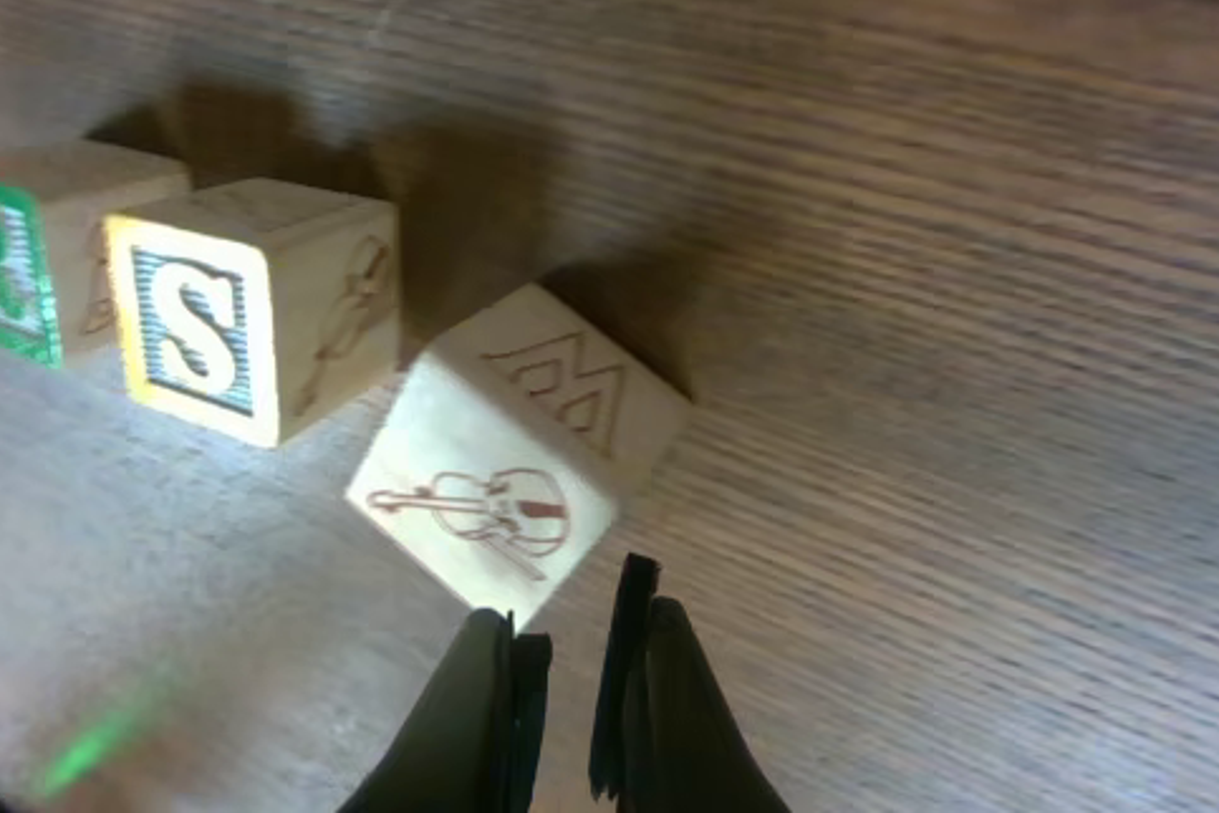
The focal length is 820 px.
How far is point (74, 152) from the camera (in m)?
0.146
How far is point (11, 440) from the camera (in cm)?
20.8
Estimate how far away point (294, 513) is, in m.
0.169
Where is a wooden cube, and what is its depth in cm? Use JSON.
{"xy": [16, 205], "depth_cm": 12.5}
